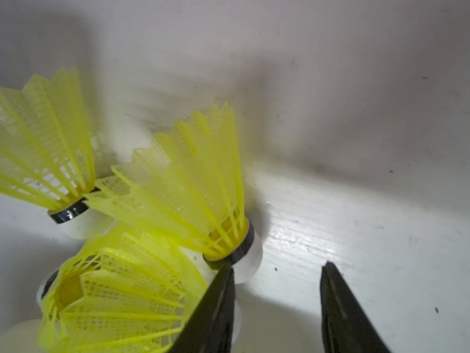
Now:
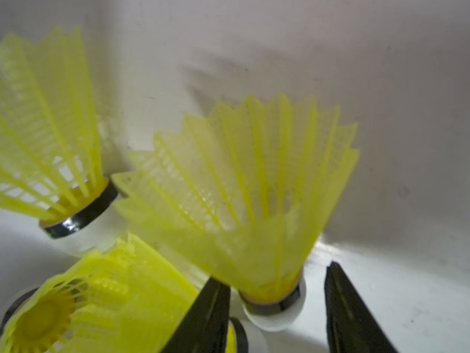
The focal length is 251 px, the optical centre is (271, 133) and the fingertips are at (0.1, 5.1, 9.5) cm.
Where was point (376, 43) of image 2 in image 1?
[284, 59]
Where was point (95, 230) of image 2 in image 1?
[91, 214]
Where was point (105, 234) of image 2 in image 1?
[99, 218]
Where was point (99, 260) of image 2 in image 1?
[102, 239]
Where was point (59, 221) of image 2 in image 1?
[63, 208]
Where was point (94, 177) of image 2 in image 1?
[87, 177]
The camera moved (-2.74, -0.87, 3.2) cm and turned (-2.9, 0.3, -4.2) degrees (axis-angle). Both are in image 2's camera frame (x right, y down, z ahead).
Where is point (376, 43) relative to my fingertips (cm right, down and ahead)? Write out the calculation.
Match in image 1: (284, 59)
Lens distortion: small
With the camera's turn undone = (284, 59) rotated by (2.9, -0.3, 4.2) degrees = (289, 46)
Disparity in x = 289 − 376 = -87 px
Pixels from centre = 289 − 271 = 18 px
Depth = (focal length × move right − pixels from centre × move ahead) ÷ disparity = (251 × (-2.74) − 18 × 3.2) ÷ (-87) = (-687.74 − 57.6) ÷ (-87) = -745.34 ÷ (-87) = 8.6 cm
Right of the camera ≈ 3.6 cm
Down from the camera ≈ -2.9 cm
From the fingertips = (right, down, depth) − fingertips = (3.6, -2.9, 8.6) − (0.1, 5.1, 9.5) = (3.5, -8.0, -0.9) cm
Between the fingers? no
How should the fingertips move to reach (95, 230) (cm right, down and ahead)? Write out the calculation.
Match in image 1: (91, 214)
Lens distortion: small
With the camera's turn undone = (91, 214) rotated by (2.9, -0.3, 4.2) degrees = (87, 187)
Disparity in y = 187 − 230 = -43 px
Pixels from centre = 187 − 133 = 54 px
Depth = (focal length × move down − pixels from centre × move ahead) ÷ disparity = (251 × (-0.87) − 54 × 3.2) ÷ (-43) = (-218.37 − 172.8) ÷ (-43) = -391.17 ÷ (-43) = 9.1 cm
Right of the camera ≈ -6.4 cm
Down from the camera ≈ 3.3 cm
From the fingertips = (right, down, depth) − fingertips = (-6.4, 3.3, 9.1) − (0.1, 5.1, 9.5) = (-6.5, -1.8, -0.4) cm
Between the fingers? no
